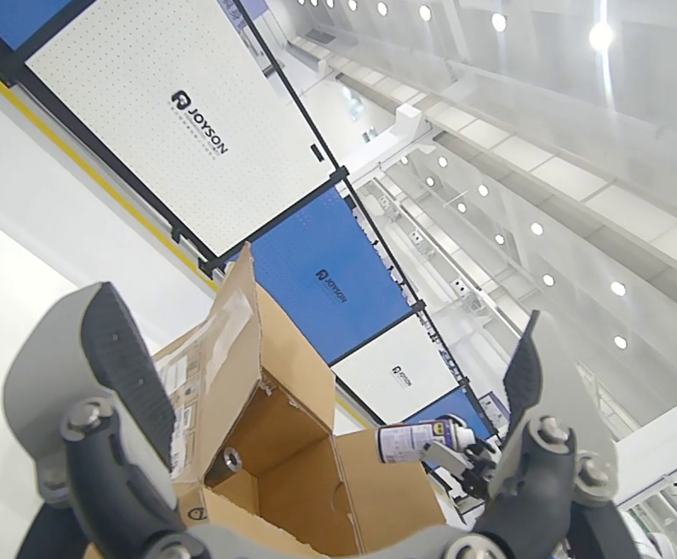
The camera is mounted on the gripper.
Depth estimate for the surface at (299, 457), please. 650 mm
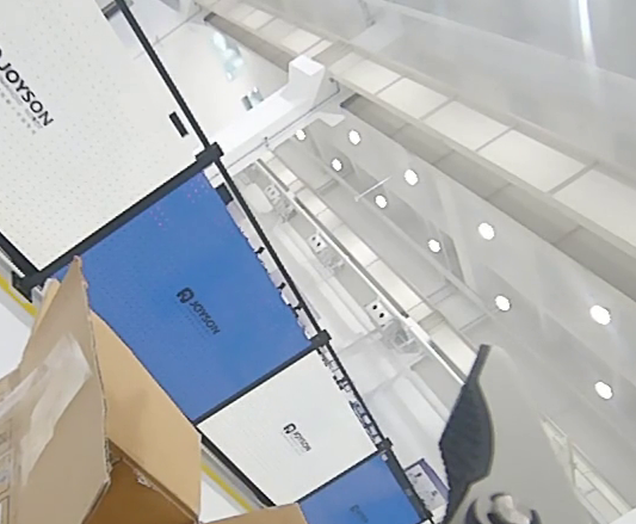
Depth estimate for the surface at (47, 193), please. 2456 mm
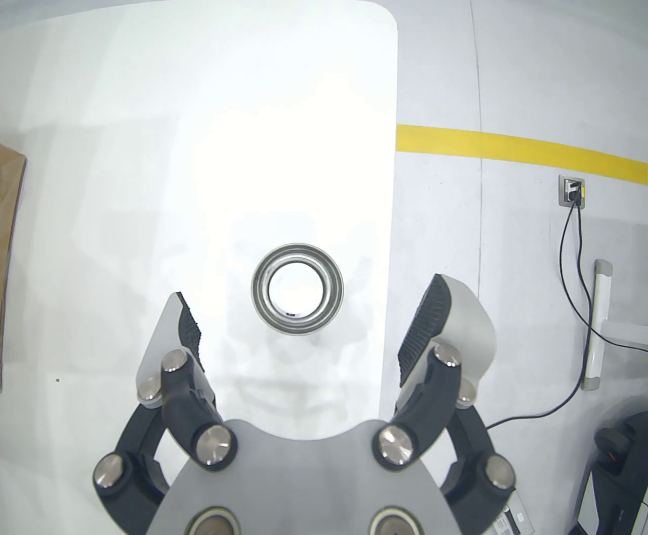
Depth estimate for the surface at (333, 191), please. 208 mm
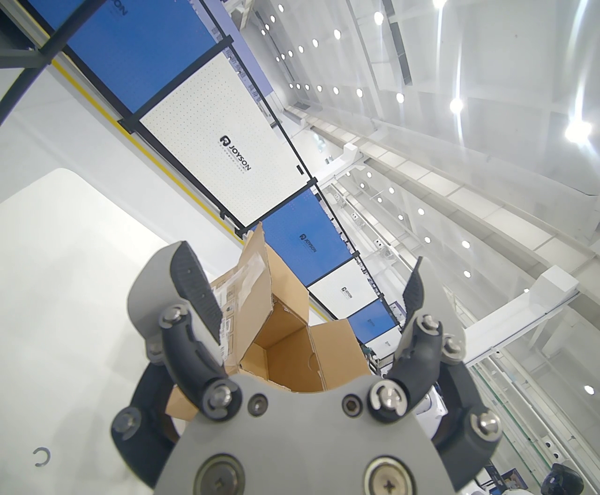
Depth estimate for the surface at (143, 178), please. 1761 mm
